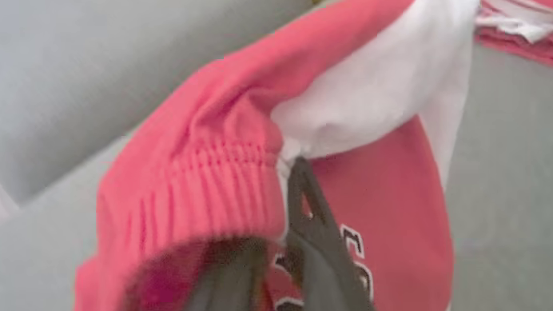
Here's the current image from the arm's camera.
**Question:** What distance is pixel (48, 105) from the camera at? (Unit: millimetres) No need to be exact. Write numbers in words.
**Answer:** four hundred ninety-three millimetres

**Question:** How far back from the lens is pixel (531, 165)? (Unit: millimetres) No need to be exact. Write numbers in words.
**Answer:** two hundred ninety-six millimetres

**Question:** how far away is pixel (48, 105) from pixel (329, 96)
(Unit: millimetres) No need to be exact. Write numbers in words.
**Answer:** four hundred ninety-nine millimetres

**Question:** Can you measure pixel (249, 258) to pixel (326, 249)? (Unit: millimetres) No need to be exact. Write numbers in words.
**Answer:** fifteen millimetres

